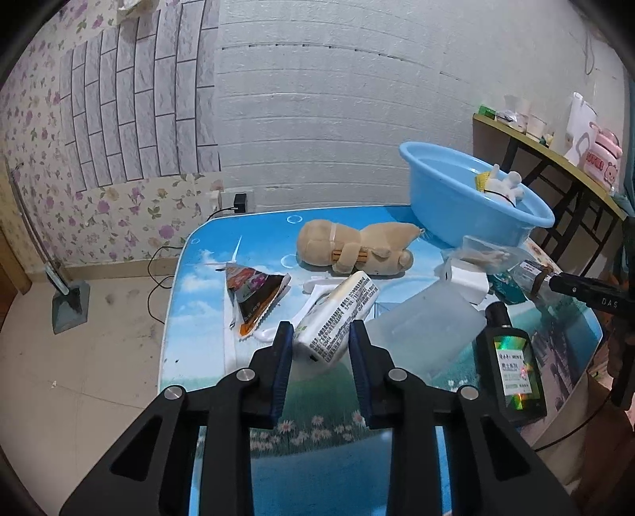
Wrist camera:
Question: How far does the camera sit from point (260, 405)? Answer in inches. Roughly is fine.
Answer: ~3 in.

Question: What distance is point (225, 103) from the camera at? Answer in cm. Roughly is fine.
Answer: ~55 cm.

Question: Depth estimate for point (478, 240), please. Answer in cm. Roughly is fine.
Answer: ~19 cm.

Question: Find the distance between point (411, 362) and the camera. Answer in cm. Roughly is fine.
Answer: ~14 cm.

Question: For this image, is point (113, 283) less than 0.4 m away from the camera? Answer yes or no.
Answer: No.

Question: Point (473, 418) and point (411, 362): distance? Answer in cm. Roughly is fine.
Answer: ~9 cm.

